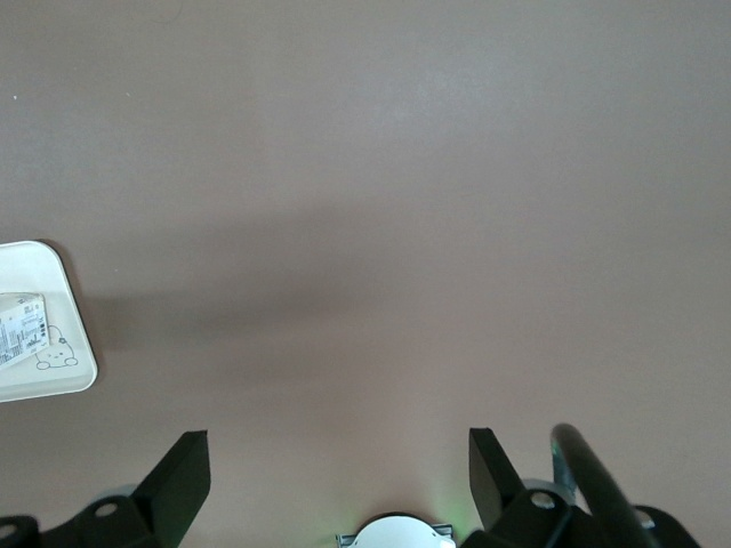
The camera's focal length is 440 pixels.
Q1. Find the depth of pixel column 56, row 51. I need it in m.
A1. Around 0.514 m.

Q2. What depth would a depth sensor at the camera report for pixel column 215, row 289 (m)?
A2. Around 0.594 m.

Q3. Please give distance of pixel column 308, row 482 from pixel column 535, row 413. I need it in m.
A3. Around 0.358 m.

